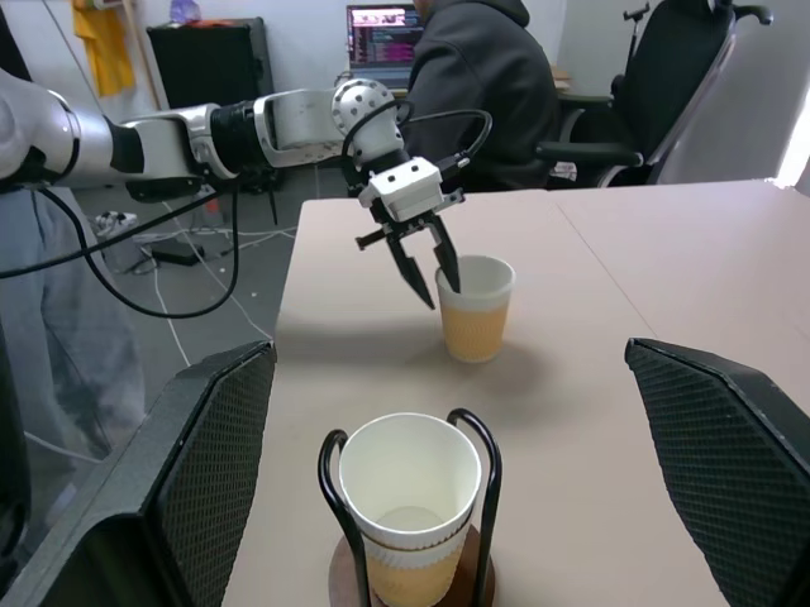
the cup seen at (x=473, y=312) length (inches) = 3.9
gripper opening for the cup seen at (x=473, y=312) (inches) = 2.4
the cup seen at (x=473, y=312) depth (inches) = 17.4
